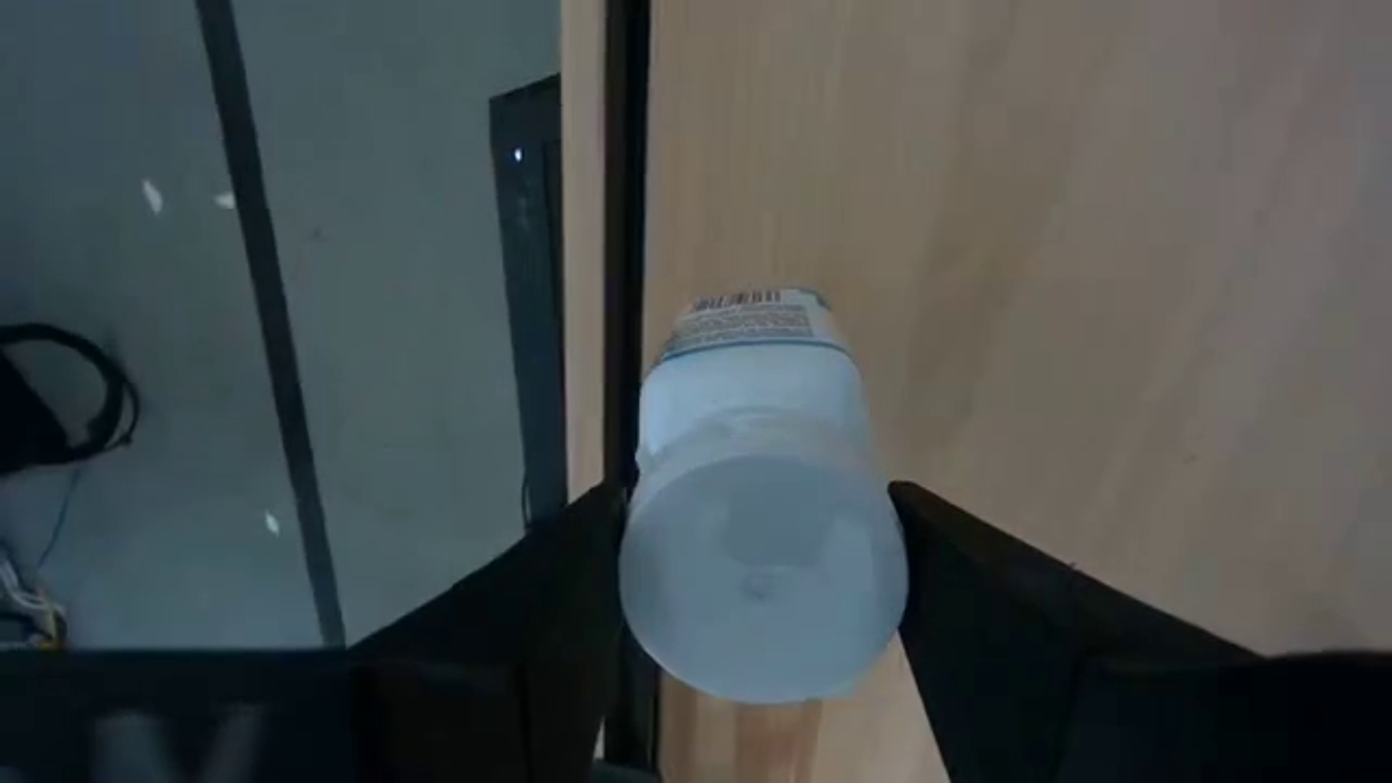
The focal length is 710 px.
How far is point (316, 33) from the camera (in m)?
1.06
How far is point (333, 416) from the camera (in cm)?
133.5
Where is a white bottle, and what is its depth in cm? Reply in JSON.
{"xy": [762, 557], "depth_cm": 8.9}
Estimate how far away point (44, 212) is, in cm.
131.7
